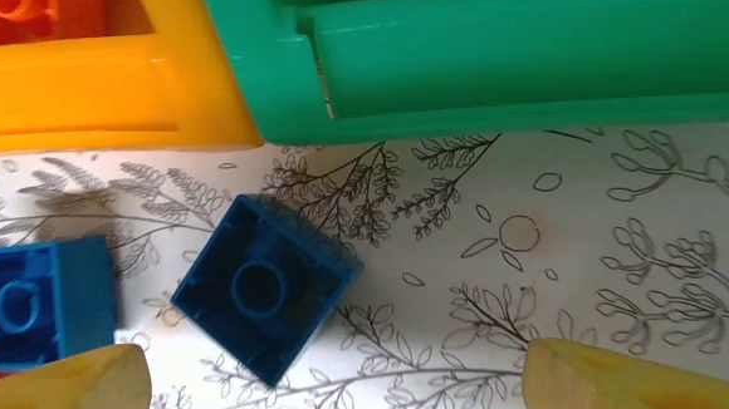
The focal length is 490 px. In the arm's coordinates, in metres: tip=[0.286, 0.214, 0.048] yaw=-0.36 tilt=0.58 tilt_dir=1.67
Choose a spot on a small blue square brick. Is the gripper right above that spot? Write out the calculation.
Small blue square brick: at (269, 277)
Where the gripper would land: (371, 326)
Error right in the image ~ -0.021 m
Error up in the image ~ 0.014 m
Image right, in the arm's axes = (cos(yaw), sin(yaw)) = (cos(-0.36), sin(-0.36)) = (0.936, -0.352)
Image up, in the arm's axes = (-sin(yaw), cos(yaw)) = (0.352, 0.936)
Move = error right * image right + error up * image up = -0.021 * (0.936, -0.352) + 0.014 * (0.352, 0.936) = (-0.015, 0.020) m
New position = tip + move = (0.286, 0.214) + (-0.015, 0.020) = (0.271, 0.234) m
Distance to move = sqrt((-0.015)**2 + 0.020**2) = 0.025 m
Lined up (within 0.02 m)? 0.025 >= 0.02, so no
